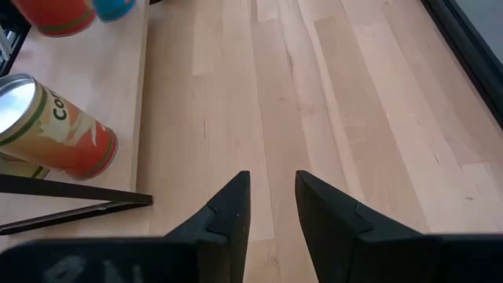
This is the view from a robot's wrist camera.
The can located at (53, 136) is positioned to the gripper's left.
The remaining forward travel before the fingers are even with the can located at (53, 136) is 10.7 centimetres.
